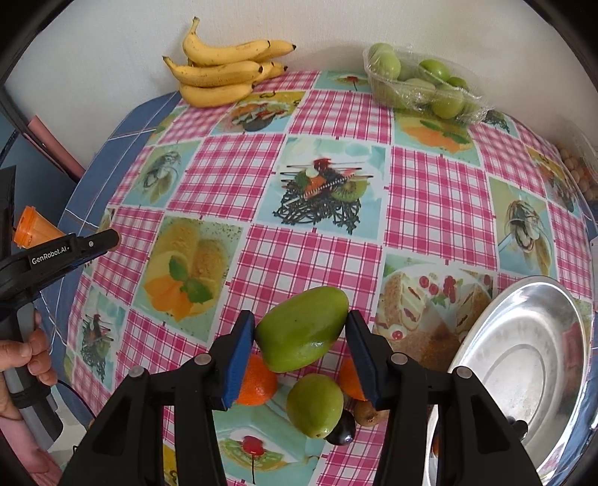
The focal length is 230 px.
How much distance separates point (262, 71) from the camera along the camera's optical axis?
28.1cm

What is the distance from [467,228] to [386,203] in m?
0.089

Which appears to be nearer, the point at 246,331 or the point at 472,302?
the point at 246,331

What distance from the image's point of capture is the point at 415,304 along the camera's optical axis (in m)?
0.168

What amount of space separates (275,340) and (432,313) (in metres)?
0.134

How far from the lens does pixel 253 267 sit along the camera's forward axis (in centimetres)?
20.3

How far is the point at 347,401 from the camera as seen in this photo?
152 mm

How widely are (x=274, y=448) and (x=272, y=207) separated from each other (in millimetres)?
224

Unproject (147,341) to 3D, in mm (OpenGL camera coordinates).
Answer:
(-160, -90, -194)

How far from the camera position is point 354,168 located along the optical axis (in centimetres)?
22.2

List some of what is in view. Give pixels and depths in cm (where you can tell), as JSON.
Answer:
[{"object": "dark plum", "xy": [342, 434], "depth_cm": 12.3}, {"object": "green mango", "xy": [302, 329], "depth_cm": 10.8}, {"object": "brown kiwi", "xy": [368, 413], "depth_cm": 12.6}, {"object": "steel plate", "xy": [523, 359]}]

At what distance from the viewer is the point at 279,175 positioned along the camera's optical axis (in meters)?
0.235

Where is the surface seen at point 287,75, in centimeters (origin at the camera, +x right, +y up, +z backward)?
(-1.9, 33.2, -32.3)

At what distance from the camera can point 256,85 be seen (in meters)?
0.326

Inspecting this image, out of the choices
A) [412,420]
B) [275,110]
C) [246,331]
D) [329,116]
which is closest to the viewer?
[412,420]

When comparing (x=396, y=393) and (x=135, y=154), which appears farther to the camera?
(x=135, y=154)

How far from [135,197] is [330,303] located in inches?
12.85

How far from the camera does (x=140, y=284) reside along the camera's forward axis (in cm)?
22.0
